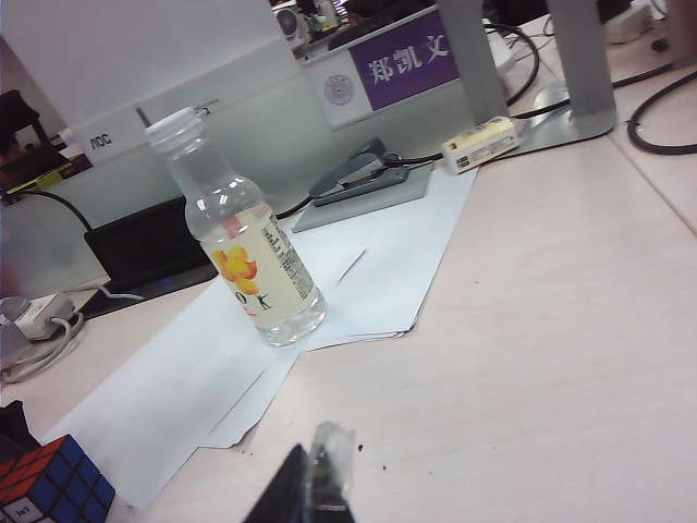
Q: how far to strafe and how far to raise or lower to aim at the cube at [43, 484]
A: Left by 7 inches, down by 8 inches.
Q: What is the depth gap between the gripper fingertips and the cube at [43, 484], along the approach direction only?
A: Around 5 inches.
